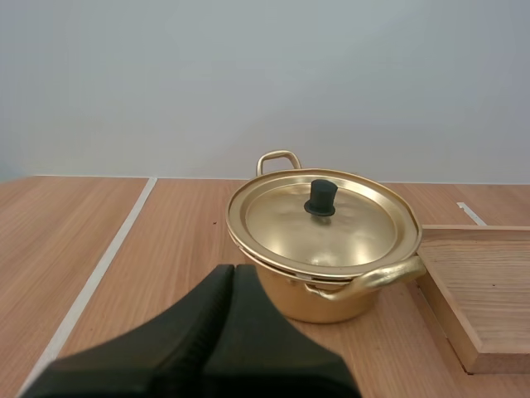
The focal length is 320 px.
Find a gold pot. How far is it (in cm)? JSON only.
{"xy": [330, 236], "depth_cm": 25.7}
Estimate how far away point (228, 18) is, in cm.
38.2
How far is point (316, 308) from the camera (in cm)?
25.1
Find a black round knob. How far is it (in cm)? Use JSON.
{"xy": [319, 205], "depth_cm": 27.6}
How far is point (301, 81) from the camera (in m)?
0.423
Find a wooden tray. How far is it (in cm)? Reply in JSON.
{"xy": [475, 282], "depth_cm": 30.9}
